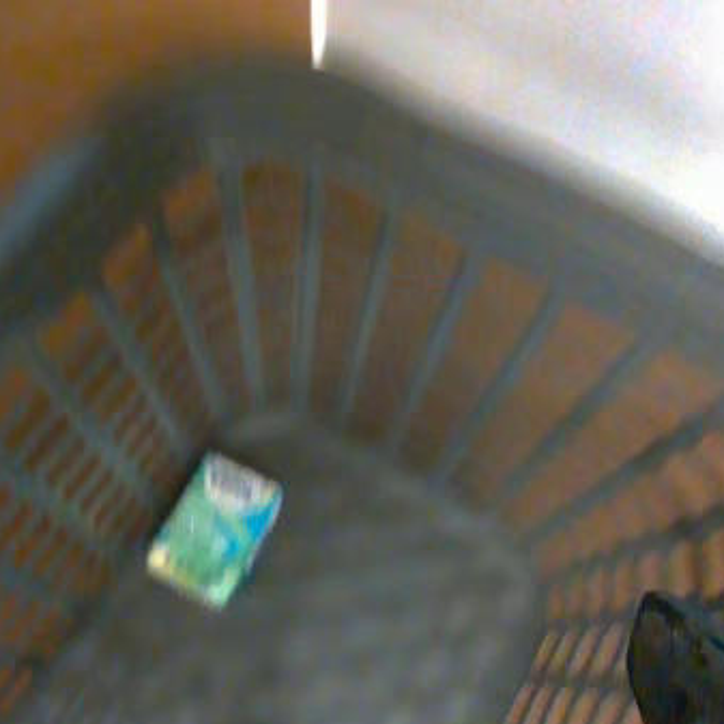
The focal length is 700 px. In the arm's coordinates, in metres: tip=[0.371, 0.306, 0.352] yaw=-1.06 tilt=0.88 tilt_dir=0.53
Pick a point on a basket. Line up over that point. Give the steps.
Basket: pixel (563, 422)
Spot straight below the gripper: (298, 686)
Gap right in the picture ~ 0.117 m
Gap up in the picture ~ 0.107 m
Picture right, in the arm's axes = (cos(yaw), sin(yaw)) = (cos(-1.06), sin(-1.06)) = (0.489, -0.872)
Picture up, in the arm's axes = (-sin(yaw), cos(yaw)) = (0.872, 0.489)
Move = gap right * picture right + gap up * picture up = 0.117 * (0.489, -0.872) + 0.107 * (0.872, 0.489) = (0.151, -0.050) m
Goal = tip + move = (0.371, 0.306) + (0.151, -0.050) = (0.522, 0.256) m
Length of the move = sqrt(0.151**2 + (-0.050)**2) = 0.159 m
Lined up before moving (within 0.02 m)? 0.159 >= 0.02, so no
